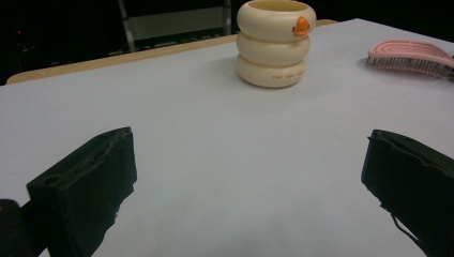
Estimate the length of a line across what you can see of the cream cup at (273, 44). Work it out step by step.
Actual size ≈ 9.6 cm
Edge pixels: (237, 43), (310, 45)
Size in the image = √((310 - 237)² + (45 - 43)²) = 73 px
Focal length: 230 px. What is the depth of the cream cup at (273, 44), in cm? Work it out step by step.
Distance = focal length · actual size / size in the image = 230 · 9.6 / 73 = 30.2 cm
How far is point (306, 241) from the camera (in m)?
0.161
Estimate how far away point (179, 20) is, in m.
1.651
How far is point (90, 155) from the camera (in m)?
0.067
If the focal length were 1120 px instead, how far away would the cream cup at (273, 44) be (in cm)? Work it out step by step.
Distance = focal length · actual size / size in the image = 1120 · 9.6 / 73 = 147.3 cm
